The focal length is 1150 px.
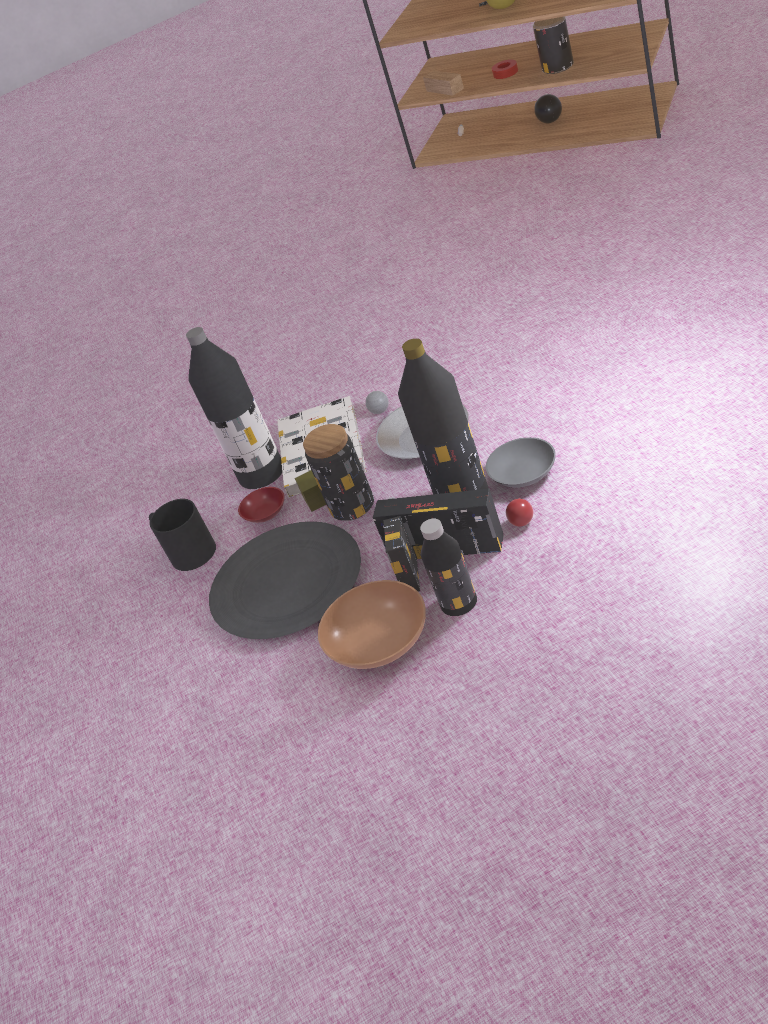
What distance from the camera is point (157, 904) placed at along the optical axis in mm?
1457

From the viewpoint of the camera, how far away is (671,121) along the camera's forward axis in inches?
103.28

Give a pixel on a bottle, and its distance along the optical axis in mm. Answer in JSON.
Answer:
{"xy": [447, 570], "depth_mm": 1614}

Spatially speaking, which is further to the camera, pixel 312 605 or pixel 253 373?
pixel 253 373

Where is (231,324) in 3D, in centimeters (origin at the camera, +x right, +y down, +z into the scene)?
(-33.6, -41.4, 252.6)

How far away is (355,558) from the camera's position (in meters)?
1.813

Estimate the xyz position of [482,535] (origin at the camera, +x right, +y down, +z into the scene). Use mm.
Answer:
(149, 35, 1729)

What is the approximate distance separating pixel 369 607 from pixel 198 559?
14.15 inches

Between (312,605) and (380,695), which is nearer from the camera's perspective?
(380,695)

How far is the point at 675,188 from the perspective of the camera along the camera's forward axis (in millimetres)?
2396

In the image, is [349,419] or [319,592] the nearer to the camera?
[319,592]

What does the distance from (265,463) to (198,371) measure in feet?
0.706

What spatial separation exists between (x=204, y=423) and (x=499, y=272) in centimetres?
67.8

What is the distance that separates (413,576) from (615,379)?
55.0 centimetres

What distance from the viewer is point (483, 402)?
2.041 meters

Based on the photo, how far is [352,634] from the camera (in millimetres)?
1703

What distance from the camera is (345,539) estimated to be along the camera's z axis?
6.086 feet

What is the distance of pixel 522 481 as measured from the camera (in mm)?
1846
